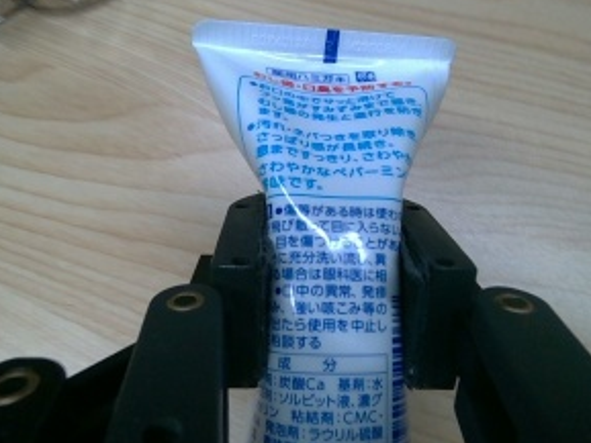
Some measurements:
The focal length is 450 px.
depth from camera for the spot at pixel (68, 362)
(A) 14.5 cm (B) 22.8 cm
(A) 14.5 cm
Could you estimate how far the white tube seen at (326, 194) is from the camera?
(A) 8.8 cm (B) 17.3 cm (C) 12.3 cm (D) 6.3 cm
(A) 8.8 cm
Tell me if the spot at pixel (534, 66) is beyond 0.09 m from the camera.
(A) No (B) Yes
(B) Yes
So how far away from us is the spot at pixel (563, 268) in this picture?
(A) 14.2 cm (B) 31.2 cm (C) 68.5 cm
(A) 14.2 cm
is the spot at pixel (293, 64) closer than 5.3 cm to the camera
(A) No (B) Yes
(A) No
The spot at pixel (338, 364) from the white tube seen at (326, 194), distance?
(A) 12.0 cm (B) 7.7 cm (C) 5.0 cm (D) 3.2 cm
(D) 3.2 cm
